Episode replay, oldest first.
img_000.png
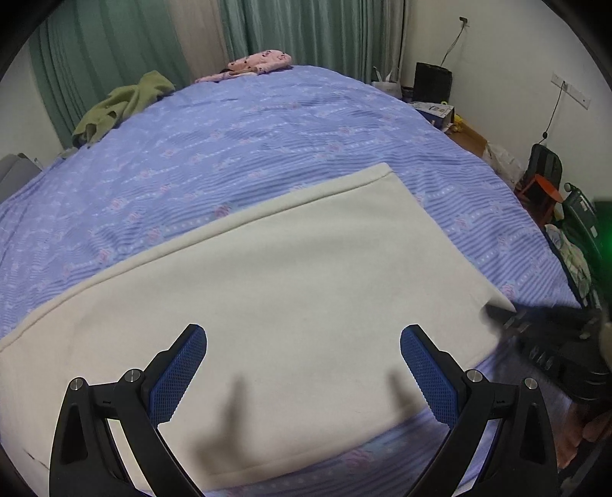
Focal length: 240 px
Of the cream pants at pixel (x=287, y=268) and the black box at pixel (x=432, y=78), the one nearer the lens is the cream pants.
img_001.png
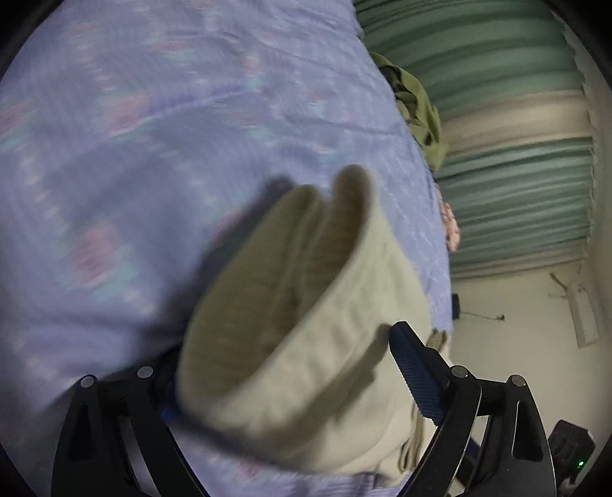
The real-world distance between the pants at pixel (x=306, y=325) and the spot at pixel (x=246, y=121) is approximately 11.1 cm.
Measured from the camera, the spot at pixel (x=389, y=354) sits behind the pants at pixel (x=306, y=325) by 3.7 cm.
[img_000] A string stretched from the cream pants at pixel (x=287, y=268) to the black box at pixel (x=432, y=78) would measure 217.3 cm.
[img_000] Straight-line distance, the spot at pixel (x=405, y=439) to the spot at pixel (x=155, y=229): 30.5 cm.
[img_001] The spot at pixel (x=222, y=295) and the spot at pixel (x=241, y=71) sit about 13.8 cm from each other.
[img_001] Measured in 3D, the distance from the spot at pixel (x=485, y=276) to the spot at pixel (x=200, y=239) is 319.8 cm.
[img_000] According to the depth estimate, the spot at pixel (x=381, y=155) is 29.9 cm from the camera.
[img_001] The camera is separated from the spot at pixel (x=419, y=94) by 75.7 cm.
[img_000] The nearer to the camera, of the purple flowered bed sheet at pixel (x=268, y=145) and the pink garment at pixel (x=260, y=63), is the purple flowered bed sheet.
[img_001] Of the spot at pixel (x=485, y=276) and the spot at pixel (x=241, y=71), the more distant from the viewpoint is the spot at pixel (x=485, y=276).
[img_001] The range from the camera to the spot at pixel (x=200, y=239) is 8.8 cm.
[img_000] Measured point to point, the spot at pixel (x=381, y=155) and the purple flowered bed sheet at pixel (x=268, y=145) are 16.4 cm apart.
